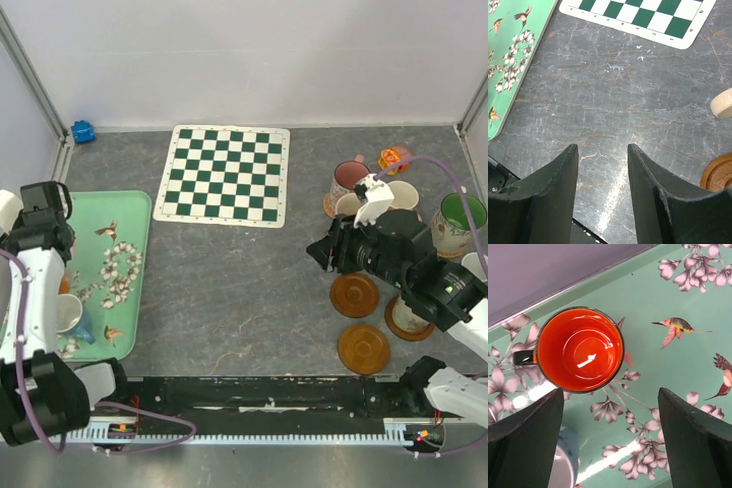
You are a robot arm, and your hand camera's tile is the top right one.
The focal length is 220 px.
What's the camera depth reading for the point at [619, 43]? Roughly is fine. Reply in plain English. Approximately 442 millimeters.
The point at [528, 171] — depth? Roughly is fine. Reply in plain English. Roughly 475 millimeters.
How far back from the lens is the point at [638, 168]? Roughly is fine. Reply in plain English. 101 millimeters.
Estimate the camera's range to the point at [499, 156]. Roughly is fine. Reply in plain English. About 520 millimeters from the camera.
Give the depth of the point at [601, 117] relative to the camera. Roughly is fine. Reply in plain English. It's about 428 millimeters away.
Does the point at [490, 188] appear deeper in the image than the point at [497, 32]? no
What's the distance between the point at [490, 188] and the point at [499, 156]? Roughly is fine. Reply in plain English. Close to 76 millimeters.
